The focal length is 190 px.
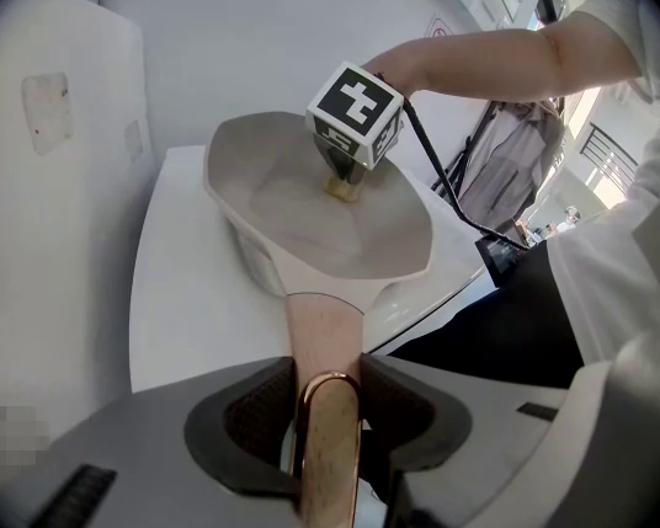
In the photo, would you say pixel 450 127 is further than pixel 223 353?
Yes

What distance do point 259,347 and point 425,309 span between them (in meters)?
0.214

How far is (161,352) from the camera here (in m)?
0.107

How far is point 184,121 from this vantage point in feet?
0.788

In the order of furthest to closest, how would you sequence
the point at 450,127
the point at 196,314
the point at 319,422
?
the point at 450,127
the point at 196,314
the point at 319,422

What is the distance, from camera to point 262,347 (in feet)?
0.458

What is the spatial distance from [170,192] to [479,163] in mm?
1072

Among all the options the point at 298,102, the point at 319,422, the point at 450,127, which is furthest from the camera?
the point at 450,127

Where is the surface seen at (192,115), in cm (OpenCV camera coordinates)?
(-25.5, -28.1, 24.1)

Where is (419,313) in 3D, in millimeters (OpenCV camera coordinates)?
(119, 66, 230)

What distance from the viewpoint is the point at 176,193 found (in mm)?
194

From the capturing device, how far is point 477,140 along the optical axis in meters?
0.557

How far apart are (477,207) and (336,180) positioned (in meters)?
0.852

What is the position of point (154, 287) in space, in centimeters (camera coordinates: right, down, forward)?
(-15.9, 2.1, 12.9)

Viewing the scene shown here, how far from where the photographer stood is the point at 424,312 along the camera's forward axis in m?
0.234

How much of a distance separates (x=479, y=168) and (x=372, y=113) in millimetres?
911

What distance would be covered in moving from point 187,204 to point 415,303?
0.324 meters

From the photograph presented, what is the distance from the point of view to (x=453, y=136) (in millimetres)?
541

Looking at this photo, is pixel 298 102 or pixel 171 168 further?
pixel 298 102

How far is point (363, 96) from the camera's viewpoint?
0.130 m

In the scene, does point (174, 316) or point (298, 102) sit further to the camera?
point (298, 102)

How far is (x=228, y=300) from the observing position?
5.92 inches

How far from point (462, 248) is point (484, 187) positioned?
626 millimetres
